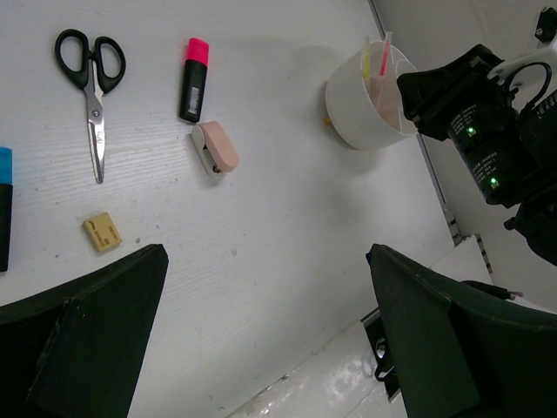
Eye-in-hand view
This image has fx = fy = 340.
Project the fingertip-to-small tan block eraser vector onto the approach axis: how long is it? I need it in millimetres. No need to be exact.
Around 106 millimeters forward.

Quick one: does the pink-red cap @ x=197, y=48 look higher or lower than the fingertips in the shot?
The pink-red cap @ x=197, y=48 is higher in the shot.

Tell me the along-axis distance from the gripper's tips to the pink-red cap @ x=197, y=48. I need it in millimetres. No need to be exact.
332 millimeters forward.

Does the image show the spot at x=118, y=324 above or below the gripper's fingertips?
The spot at x=118, y=324 appears below the gripper's fingertips in the image.

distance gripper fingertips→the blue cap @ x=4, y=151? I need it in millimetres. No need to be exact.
Approximately 273 millimeters.

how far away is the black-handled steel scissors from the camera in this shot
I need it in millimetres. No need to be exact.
Its depth is about 342 millimeters.

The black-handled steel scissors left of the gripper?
yes

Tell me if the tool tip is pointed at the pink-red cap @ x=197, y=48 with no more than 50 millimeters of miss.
no

